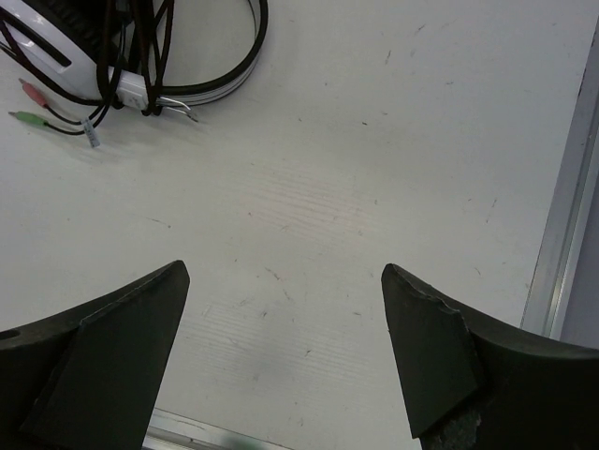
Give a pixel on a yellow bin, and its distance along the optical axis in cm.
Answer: I can't spot any yellow bin.
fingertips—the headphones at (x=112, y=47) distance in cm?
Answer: 23.2 centimeters.
